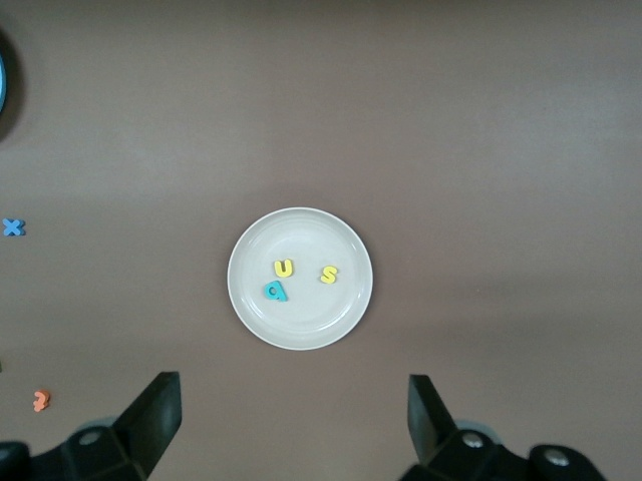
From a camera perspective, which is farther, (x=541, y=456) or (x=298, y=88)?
(x=298, y=88)

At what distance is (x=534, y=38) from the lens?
516mm

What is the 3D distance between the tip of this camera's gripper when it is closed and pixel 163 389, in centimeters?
5.5

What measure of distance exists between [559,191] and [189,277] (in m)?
0.535

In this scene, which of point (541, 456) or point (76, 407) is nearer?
point (541, 456)

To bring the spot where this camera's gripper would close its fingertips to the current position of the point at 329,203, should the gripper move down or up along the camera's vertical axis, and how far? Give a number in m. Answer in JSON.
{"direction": "up", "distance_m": 0.113}

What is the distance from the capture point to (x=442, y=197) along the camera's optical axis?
0.539 metres

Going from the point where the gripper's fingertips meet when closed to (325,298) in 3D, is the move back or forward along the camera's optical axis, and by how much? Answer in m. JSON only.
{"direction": "forward", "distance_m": 0.387}

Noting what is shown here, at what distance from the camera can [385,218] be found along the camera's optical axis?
544 mm

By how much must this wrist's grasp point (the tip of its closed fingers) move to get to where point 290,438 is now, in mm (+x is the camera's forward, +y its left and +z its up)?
(416, 39, -235)

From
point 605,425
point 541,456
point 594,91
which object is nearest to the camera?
point 541,456

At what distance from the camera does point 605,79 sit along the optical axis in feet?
1.701

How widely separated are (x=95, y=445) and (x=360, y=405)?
20.36 inches

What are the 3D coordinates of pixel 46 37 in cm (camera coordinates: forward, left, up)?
(53.3, 38.3, 28.3)

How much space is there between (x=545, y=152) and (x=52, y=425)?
0.827 metres

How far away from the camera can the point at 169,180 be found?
547mm

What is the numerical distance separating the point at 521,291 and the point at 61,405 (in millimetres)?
704

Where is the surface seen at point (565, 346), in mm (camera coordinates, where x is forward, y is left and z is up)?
(554, -348, -150)

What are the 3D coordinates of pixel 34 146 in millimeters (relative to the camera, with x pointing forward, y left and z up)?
(548, 412, 136)

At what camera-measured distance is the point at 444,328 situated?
0.556 meters

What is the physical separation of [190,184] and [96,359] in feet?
0.982

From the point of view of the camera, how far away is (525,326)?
55.3cm

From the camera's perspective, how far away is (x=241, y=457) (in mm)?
585

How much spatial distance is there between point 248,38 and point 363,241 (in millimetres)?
319

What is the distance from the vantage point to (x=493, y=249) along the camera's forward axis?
1.784ft

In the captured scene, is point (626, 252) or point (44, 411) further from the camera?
point (44, 411)

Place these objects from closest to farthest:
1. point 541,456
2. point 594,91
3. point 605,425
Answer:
1. point 541,456
2. point 594,91
3. point 605,425
